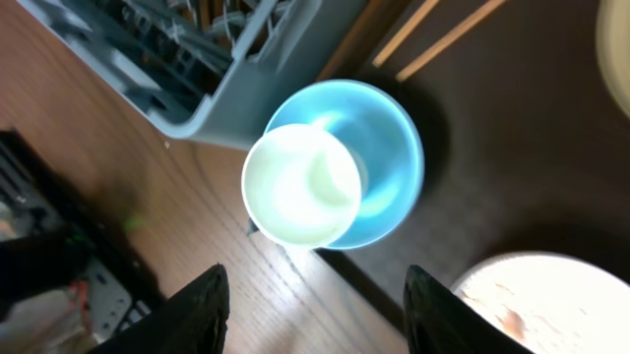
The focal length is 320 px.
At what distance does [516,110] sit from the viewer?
230mm

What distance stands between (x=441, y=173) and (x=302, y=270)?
0.148 metres

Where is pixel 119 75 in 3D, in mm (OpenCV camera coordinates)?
(-143, -75, 235)

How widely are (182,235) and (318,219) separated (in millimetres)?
194

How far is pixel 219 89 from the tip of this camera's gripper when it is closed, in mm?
147

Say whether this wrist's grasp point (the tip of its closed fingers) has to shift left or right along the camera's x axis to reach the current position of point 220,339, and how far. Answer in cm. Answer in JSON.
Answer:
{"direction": "left", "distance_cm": 2.7}

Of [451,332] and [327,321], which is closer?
[451,332]

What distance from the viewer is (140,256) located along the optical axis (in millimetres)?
356

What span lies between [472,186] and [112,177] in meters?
0.371

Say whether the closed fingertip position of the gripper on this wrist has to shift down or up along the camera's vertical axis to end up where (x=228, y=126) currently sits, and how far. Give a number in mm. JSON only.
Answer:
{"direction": "up", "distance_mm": 70}

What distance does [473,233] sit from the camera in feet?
0.796

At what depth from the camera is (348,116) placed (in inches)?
10.12

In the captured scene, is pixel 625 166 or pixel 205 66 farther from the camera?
pixel 205 66

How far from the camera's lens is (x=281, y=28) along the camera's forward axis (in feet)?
0.716

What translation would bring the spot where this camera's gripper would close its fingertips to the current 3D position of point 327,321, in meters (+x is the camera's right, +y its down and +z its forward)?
(0.014, 0.096, 0.192)

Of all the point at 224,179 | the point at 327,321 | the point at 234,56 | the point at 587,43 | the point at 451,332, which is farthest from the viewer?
the point at 224,179

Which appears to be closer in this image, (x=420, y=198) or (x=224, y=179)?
(x=420, y=198)

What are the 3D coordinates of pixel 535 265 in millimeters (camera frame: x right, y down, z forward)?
(139, 56, 197)

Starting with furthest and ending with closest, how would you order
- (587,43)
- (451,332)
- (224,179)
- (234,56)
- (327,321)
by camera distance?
(224,179), (327,321), (587,43), (234,56), (451,332)

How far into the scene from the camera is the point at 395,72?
256 mm

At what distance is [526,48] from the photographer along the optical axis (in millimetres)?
227

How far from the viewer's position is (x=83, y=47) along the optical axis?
0.773ft

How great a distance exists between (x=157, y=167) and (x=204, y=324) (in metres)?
0.298

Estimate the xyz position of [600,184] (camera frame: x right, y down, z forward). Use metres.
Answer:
(0.197, 0.006, 0.216)

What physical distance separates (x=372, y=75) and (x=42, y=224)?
0.399 metres

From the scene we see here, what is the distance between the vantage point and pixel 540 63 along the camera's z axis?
22.4 centimetres

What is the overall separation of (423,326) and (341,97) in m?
0.183
